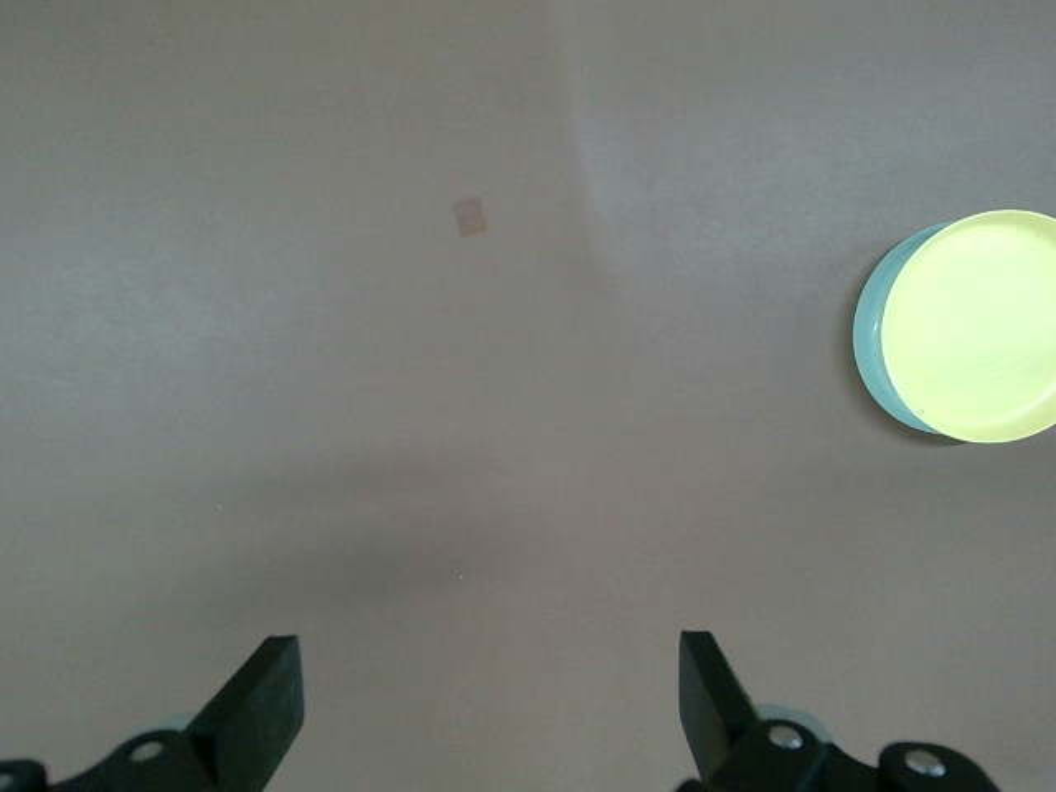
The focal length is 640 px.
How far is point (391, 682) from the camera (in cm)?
59.3
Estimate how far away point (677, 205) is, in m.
0.53
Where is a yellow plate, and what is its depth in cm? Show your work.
Pixel: (969, 312)
Edge pixels: (968, 218), (968, 439)
Apparent span = 439 - 218 = 221 px
Real span ≈ 18.0 cm
Distance from the camera = focal length * real span / apparent span = 640 * 18.0 / 221 = 52.1 cm
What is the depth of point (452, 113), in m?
0.53
